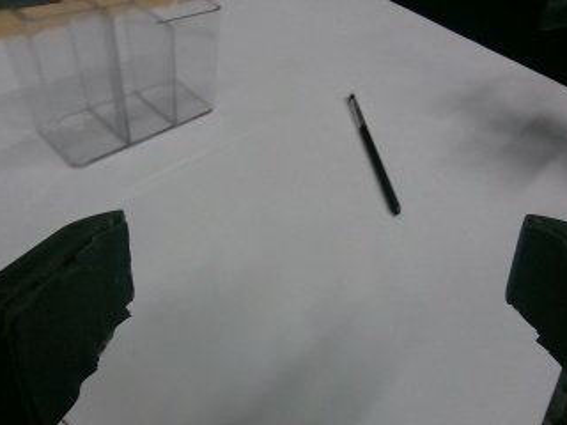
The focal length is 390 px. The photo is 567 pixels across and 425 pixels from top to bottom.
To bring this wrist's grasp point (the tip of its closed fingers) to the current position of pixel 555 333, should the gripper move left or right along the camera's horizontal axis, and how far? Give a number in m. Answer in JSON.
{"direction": "right", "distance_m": 0.044}

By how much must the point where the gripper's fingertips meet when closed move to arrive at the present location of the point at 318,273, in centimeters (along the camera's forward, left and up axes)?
(13.1, -1.2, -3.1)

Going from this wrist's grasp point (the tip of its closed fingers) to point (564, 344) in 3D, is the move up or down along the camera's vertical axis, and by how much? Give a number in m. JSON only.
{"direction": "down", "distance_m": 0.018}

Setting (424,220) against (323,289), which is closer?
(323,289)

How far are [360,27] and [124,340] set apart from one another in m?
0.473

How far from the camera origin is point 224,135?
31.6cm

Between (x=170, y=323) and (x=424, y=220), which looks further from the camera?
(x=424, y=220)

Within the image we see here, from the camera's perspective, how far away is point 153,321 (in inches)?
8.09

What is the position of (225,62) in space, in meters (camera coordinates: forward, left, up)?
(0.390, 0.059, 0.152)

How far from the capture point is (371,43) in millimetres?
478

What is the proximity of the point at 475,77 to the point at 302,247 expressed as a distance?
360 mm

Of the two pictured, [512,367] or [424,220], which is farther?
[424,220]

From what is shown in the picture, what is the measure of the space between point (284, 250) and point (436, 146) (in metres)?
0.198

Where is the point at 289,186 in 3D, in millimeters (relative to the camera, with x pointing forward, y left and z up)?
(290, -5, 19)

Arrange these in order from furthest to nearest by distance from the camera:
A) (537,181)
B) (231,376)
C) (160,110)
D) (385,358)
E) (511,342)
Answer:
(537,181)
(160,110)
(511,342)
(385,358)
(231,376)

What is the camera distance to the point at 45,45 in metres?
0.203

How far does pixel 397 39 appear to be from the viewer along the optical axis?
49.8 centimetres

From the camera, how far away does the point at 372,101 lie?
38.9 centimetres

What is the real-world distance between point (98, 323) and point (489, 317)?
0.244 metres

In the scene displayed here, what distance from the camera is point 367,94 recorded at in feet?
1.298

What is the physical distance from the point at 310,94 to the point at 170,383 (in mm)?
288

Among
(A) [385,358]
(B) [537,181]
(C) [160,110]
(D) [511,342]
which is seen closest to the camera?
(A) [385,358]

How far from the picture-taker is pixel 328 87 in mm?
393

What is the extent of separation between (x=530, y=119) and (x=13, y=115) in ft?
1.628

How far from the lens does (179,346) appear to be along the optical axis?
199 mm

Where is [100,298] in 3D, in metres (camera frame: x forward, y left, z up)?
(0.074, 0.035, -0.017)

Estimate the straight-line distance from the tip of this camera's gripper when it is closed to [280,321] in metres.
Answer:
0.119
